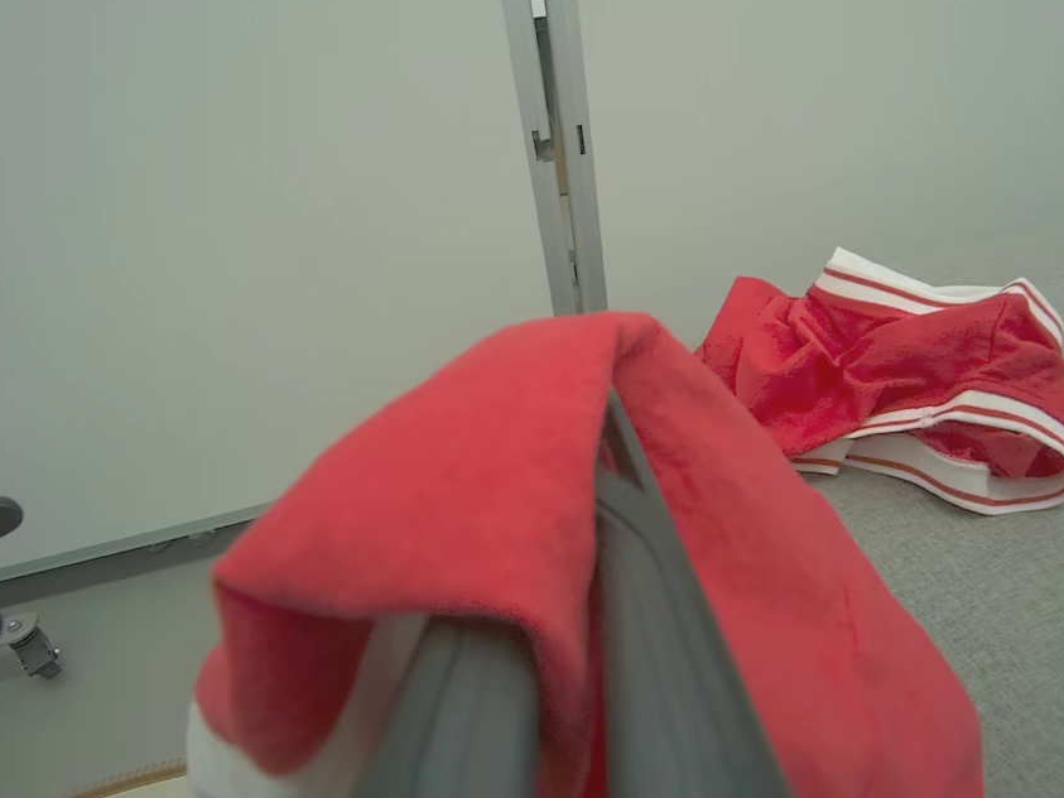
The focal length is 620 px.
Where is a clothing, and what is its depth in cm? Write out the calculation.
Pixel: (900, 376)
Edges: (880, 471), (912, 277)
Size in the image = √((912 − 880)² + (471 − 277)²) = 197 px
Physical size ≈ 10.4 cm
Depth = focal length × physical size / size in the image = 620 × 10.4 / 197 = 32.7 cm
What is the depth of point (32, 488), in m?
0.781
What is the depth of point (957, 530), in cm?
28.9
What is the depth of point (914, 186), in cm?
87.8
